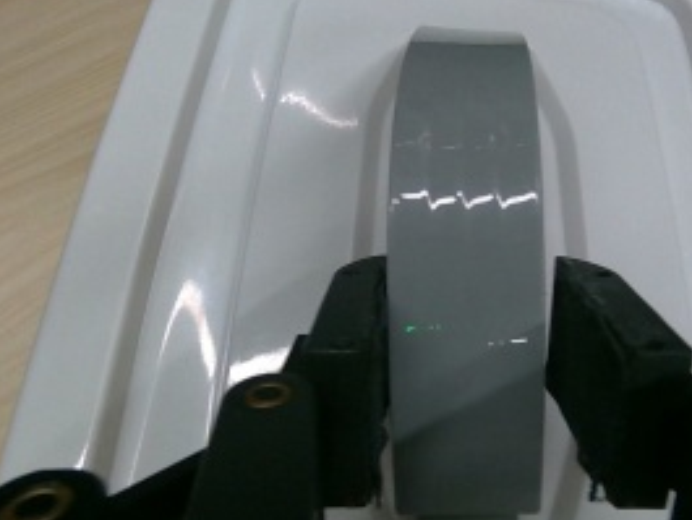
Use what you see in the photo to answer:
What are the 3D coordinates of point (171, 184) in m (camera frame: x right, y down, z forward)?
(-0.036, -0.016, 0.124)

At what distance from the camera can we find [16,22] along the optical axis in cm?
32.0

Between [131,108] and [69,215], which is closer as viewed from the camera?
[131,108]

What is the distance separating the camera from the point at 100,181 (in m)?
0.120

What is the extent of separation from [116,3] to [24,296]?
16.1 centimetres

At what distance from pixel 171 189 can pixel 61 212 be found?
193 mm

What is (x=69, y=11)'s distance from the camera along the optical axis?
322mm

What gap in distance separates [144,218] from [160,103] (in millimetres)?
30

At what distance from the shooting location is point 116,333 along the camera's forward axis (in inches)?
4.17

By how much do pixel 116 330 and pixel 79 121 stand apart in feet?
0.761

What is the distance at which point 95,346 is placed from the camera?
0.345ft

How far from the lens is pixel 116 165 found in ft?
0.399

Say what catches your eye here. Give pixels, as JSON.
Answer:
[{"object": "lid", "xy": [262, 160]}, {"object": "grey strap handle", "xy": [468, 160]}]

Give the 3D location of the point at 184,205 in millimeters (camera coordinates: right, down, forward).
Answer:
(-33, -11, 125)

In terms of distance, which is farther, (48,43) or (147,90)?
(48,43)

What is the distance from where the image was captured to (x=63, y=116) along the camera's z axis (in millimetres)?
304

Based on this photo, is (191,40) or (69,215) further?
(69,215)

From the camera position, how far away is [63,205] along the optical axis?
0.954ft
